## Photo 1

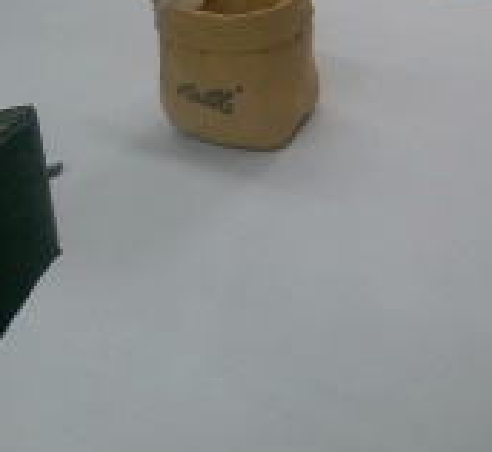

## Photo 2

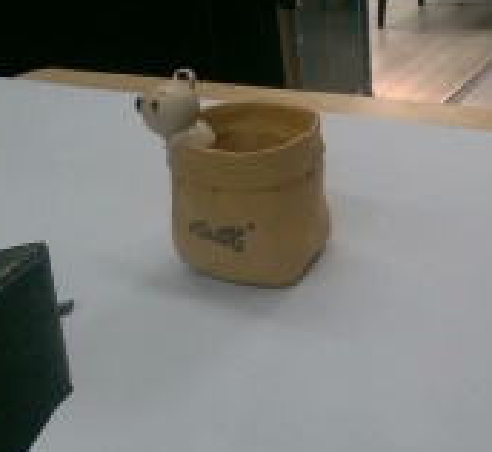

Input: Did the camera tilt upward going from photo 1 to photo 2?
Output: Yes
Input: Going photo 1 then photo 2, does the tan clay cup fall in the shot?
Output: Yes
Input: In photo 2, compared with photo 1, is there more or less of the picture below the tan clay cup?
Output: Less
